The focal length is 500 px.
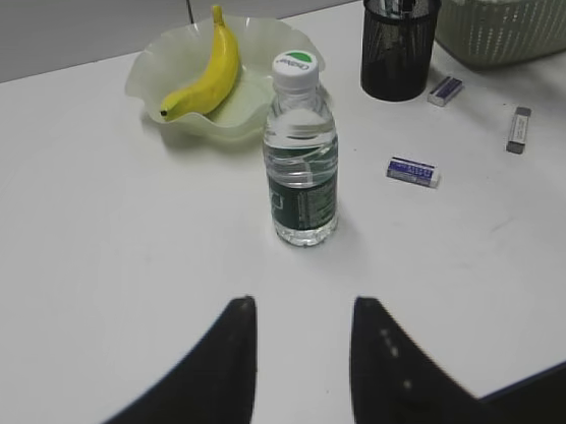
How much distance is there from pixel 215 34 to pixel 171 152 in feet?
0.532

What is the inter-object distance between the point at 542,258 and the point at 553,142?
6.13 inches

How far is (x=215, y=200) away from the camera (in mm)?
487

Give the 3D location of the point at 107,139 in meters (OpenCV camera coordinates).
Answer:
(-0.195, -0.080, 0.560)

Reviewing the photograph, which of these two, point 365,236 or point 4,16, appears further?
point 4,16

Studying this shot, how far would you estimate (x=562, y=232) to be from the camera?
1.429 feet

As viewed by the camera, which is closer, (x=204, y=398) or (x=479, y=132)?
(x=204, y=398)

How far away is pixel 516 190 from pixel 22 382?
0.446 metres

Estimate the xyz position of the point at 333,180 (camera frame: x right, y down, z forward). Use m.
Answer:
(0.040, -0.025, 0.399)

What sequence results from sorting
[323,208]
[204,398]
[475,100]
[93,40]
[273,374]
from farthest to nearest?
[93,40] → [475,100] → [323,208] → [273,374] → [204,398]

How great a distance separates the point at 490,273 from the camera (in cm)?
41.3

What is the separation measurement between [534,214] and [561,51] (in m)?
0.289

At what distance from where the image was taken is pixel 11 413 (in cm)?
36.2

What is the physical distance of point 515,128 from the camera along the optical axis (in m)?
0.515

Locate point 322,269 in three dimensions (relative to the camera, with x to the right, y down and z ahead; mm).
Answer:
(33, 49, 425)

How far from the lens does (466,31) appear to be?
0.579 m

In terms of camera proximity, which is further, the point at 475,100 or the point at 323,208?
the point at 475,100

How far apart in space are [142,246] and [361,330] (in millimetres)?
381

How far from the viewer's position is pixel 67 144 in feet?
1.830

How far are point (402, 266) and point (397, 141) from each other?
0.530ft

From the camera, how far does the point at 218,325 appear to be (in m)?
0.102

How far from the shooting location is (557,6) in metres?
0.540

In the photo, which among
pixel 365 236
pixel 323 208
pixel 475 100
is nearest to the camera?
pixel 323 208
